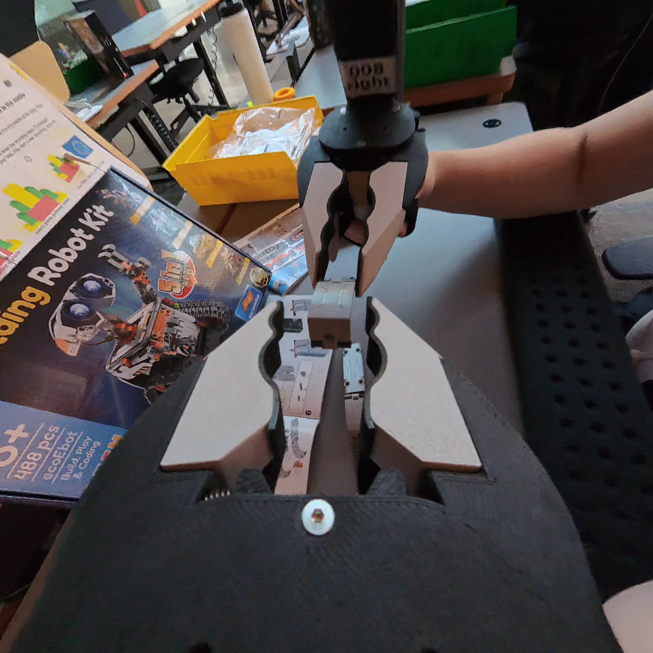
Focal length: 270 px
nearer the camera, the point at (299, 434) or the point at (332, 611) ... the point at (332, 611)
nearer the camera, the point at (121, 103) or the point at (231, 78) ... the point at (121, 103)
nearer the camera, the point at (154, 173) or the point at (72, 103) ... the point at (72, 103)
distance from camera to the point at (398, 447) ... 0.07 m
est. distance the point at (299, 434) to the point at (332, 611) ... 0.28 m
